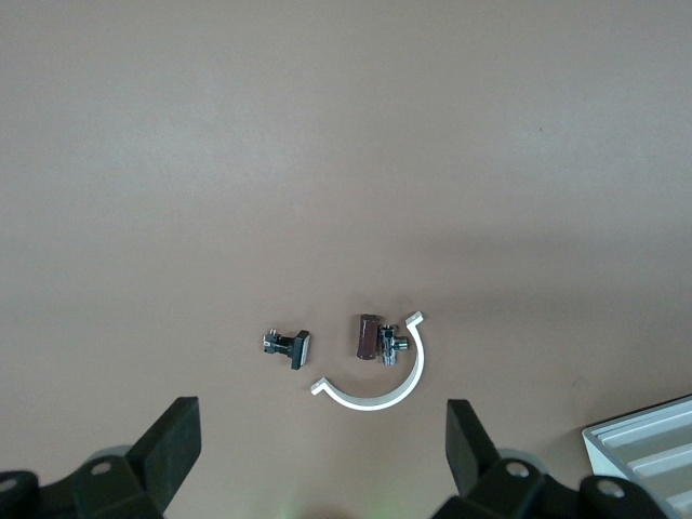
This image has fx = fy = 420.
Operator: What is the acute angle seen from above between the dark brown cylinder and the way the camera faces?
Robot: Approximately 3°
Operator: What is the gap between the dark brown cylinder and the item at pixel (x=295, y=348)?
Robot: Approximately 0.071 m
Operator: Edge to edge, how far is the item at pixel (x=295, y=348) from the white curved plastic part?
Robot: Approximately 0.037 m
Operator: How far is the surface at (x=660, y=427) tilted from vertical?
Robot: Approximately 82°
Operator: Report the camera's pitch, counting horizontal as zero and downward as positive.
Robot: Approximately 80°
